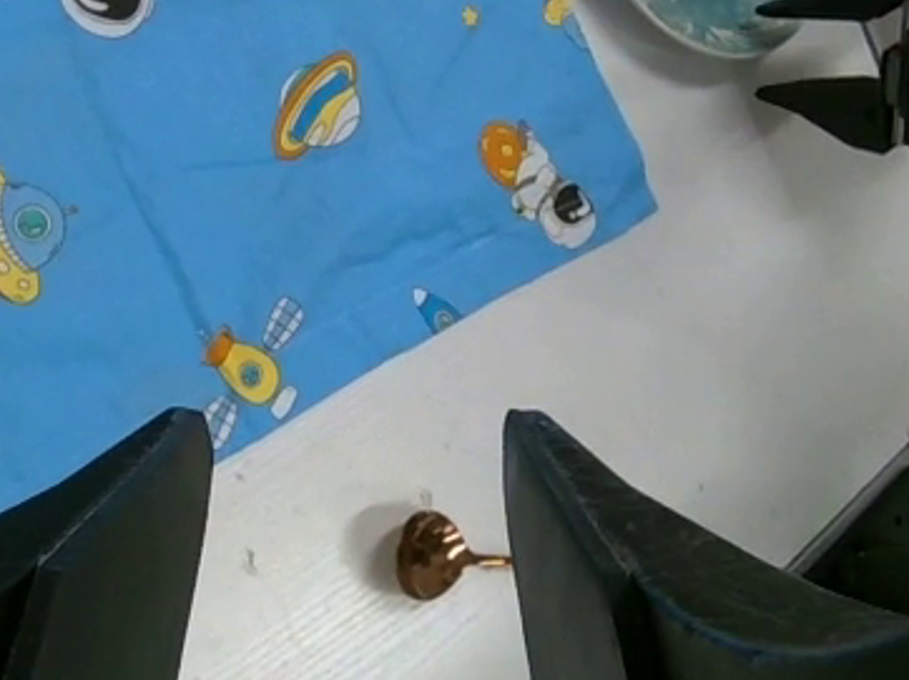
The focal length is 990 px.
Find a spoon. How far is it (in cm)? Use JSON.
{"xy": [435, 555], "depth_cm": 42.7}
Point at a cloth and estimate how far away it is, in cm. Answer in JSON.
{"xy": [76, 69], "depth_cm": 38.9}
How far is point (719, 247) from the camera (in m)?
0.57
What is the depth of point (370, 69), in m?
0.46
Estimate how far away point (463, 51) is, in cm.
48.9
